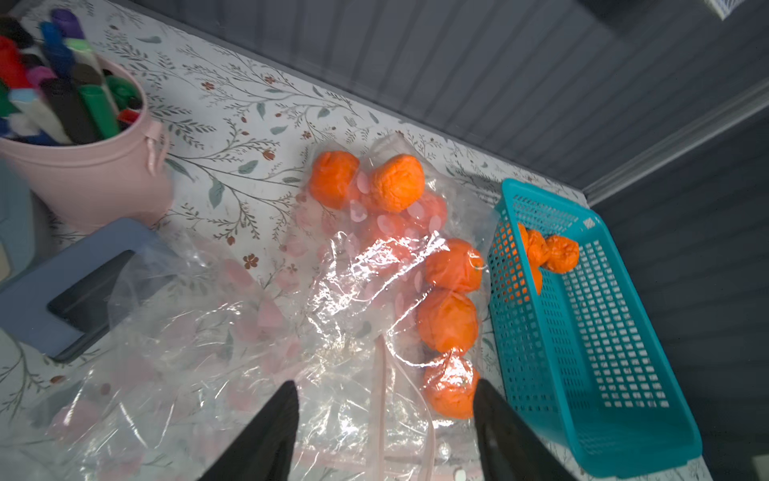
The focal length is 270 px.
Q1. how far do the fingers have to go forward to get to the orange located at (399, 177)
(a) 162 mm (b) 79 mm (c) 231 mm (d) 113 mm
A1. c

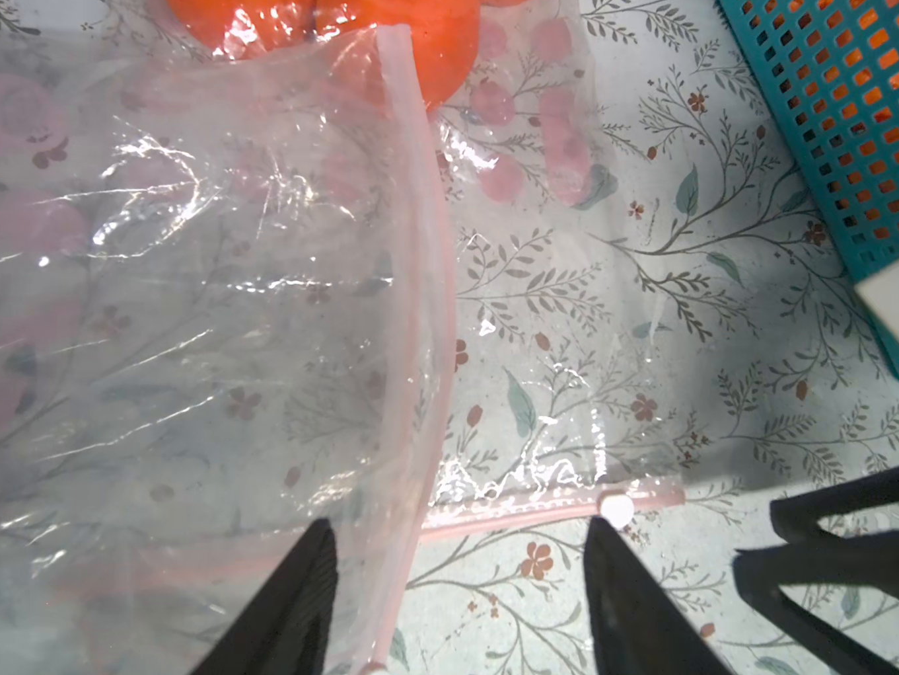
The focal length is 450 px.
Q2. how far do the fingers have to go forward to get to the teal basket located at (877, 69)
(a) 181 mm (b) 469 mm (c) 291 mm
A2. a

